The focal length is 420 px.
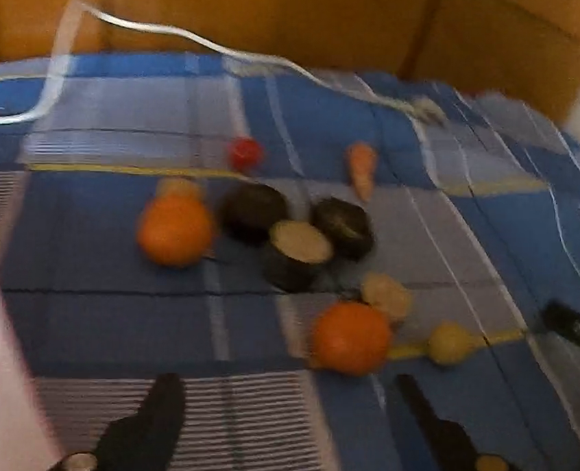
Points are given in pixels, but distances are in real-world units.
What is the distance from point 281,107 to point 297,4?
0.532ft

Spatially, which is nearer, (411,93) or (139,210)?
(139,210)

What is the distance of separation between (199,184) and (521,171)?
0.322 m

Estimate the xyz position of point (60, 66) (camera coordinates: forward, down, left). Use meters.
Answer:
(0.370, -0.182, 0.238)

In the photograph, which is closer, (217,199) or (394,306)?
(394,306)

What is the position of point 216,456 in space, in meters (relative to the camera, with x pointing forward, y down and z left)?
(0.166, 0.097, 0.032)

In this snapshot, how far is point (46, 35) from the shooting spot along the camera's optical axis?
389mm

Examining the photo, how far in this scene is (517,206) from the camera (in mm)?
373

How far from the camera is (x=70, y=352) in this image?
18.2cm

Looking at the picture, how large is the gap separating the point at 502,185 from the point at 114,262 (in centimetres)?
35.4

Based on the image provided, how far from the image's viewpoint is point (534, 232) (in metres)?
0.364

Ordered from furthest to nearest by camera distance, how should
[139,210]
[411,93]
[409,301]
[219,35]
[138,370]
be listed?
1. [411,93]
2. [219,35]
3. [139,210]
4. [409,301]
5. [138,370]

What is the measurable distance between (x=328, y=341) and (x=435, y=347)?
0.233 ft

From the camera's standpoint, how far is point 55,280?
0.683ft

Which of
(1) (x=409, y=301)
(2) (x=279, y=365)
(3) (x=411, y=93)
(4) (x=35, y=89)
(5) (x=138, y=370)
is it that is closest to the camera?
(5) (x=138, y=370)

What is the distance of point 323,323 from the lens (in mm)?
205

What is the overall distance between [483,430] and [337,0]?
0.471 m

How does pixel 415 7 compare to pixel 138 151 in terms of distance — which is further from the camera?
pixel 415 7

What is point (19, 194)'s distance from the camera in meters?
0.243

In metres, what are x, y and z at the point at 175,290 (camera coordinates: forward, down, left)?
(0.227, 0.030, 0.064)

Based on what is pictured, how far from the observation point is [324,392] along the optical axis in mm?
203

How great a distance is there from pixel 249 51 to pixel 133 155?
0.825 ft

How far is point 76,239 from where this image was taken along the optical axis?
23.2 centimetres
